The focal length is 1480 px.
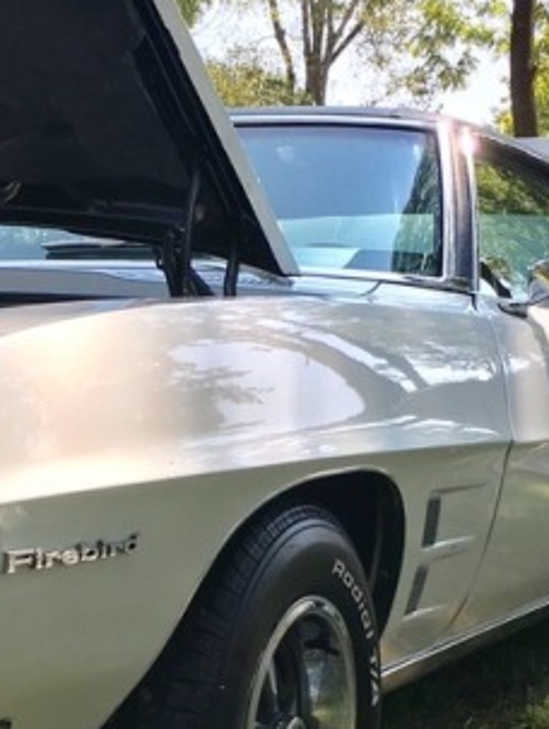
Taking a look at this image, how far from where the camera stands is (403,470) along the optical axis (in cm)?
268

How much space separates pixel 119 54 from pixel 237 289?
56 cm

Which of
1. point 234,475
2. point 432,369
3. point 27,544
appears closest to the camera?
point 27,544

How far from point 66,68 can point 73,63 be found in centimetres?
3

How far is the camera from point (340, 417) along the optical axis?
2474 mm

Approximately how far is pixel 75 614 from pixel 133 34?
1011 millimetres

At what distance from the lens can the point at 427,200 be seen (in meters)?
3.44

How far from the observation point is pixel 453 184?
11.4 ft

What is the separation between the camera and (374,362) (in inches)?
105

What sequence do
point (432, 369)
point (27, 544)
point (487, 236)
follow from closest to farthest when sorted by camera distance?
point (27, 544)
point (432, 369)
point (487, 236)

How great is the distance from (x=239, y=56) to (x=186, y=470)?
77.8ft

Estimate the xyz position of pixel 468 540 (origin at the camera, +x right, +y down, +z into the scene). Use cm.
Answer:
(39, 36, 302)

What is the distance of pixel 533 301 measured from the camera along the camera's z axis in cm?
356

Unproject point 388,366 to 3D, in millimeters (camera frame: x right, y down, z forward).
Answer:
(206, 6, 2709)

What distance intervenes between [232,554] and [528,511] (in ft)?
4.13

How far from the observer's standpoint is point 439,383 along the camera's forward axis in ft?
9.45

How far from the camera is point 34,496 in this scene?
1.81m

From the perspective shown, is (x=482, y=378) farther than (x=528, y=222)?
No

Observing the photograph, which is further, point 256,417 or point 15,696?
point 256,417

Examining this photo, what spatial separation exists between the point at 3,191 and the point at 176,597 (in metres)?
1.19

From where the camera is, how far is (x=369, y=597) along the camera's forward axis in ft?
8.43

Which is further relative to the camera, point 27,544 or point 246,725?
point 246,725

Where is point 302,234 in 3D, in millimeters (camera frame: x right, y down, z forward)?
(61, -291, 3400)
